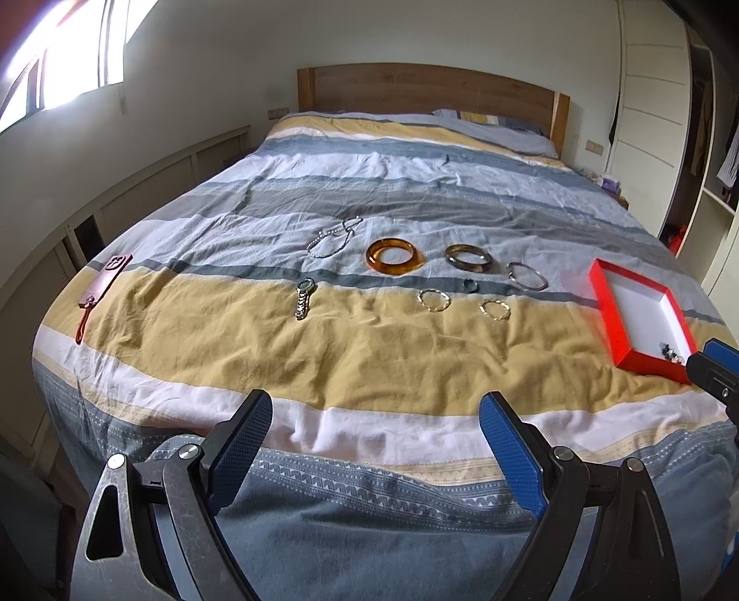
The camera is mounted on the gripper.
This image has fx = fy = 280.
Kindly provide the distance between the bed near x=370, y=352 and pixel x=365, y=201. Round it.
Answer: Measured point to point, the bed near x=370, y=352 and pixel x=365, y=201 are 16 in apart.
Please compare the bed near x=370, y=352 and the watch near x=304, y=297 and say which is nearer to the camera.
Answer: Between the watch near x=304, y=297 and the bed near x=370, y=352, the nearer to the camera turns out to be the bed.
the depth at pixel x=426, y=92? Round it.
Answer: The camera sees pixel x=426, y=92 at a depth of 55 in.
Is pixel x=365, y=201 more distant from the camera than 10 in? Reply YES or NO.
Answer: YES
What's the camera depth reading for pixel x=409, y=303? Round it.
Answer: Pixel x=409, y=303 appears at a camera distance of 13 in.
distance from camera to pixel x=175, y=343? Round it.
Answer: From the viewpoint of this photo, pixel x=175, y=343 is 11 in away.
Range to pixel x=241, y=350? Round it.
Answer: By my estimate, pixel x=241, y=350 is 11 in from the camera.
Figure out whether pixel x=208, y=202 or pixel x=474, y=427 is nearer the camera.
Answer: Looking at pixel x=474, y=427 and pixel x=208, y=202, what sits nearer the lens is pixel x=474, y=427.
